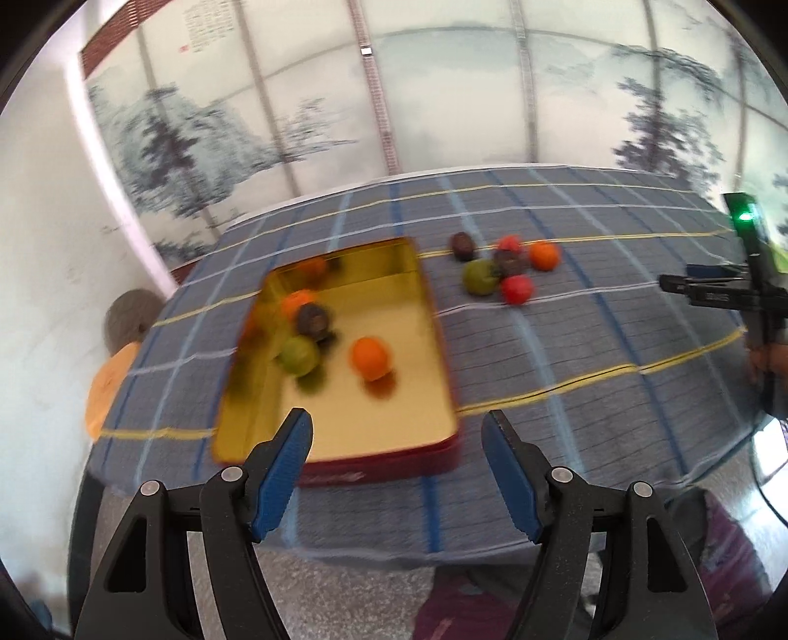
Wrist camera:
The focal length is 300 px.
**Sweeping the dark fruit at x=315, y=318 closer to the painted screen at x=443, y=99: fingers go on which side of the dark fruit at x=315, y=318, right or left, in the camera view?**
left

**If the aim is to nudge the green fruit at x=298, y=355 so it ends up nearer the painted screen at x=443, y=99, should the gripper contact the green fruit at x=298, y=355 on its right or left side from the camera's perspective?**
left

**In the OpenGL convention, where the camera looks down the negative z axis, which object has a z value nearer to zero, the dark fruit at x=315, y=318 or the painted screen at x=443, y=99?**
the dark fruit

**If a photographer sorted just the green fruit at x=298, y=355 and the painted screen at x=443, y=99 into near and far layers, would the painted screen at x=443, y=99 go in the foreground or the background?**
the background

